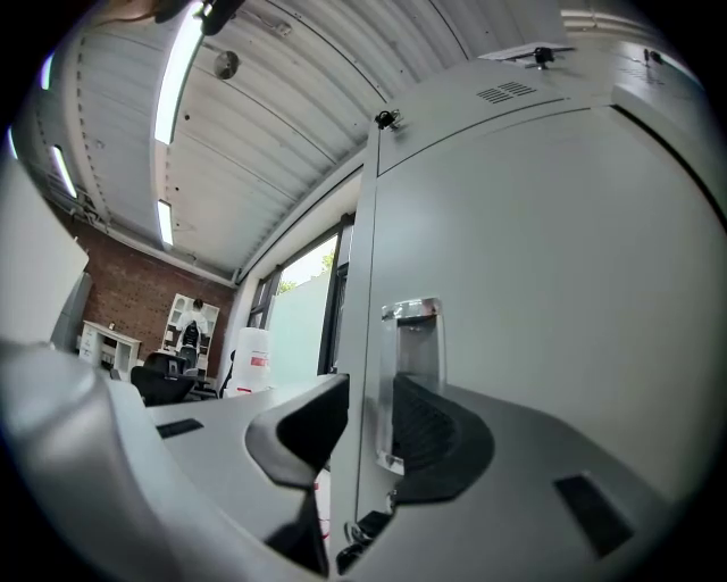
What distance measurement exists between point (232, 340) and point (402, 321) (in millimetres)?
3703

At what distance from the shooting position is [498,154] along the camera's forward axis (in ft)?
0.310

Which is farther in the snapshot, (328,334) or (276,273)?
(276,273)

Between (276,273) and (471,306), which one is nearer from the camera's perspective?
(471,306)

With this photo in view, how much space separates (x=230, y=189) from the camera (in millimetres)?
1607

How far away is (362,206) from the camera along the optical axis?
0.632 ft

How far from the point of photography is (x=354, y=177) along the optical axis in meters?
1.326

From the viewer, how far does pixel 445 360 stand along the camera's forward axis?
95 millimetres

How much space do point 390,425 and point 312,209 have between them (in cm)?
198.4

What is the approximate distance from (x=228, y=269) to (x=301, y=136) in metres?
3.692

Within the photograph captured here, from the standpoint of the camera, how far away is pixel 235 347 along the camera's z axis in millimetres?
2670

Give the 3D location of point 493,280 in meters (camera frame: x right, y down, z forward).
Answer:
(0.067, -0.006, 0.080)

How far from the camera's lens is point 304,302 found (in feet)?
5.870

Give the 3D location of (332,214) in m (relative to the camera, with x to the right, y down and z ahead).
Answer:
(-0.380, -0.839, 1.730)

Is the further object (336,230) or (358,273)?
(336,230)

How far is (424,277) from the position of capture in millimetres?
114

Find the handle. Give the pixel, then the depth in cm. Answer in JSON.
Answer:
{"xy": [411, 341], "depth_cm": 11.0}

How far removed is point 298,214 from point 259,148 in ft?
2.735
